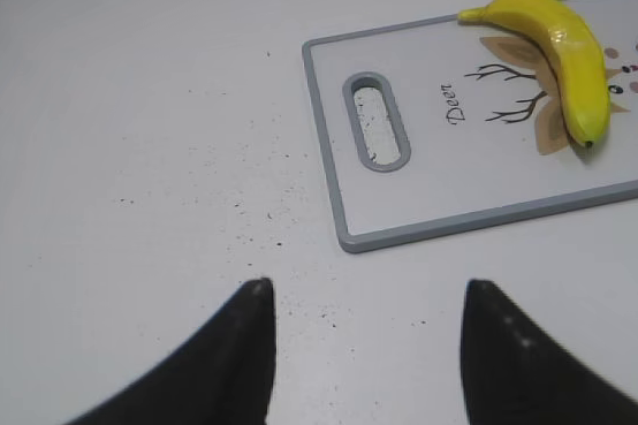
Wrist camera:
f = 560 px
the board at [366, 229] fingertip range ... 258 mm
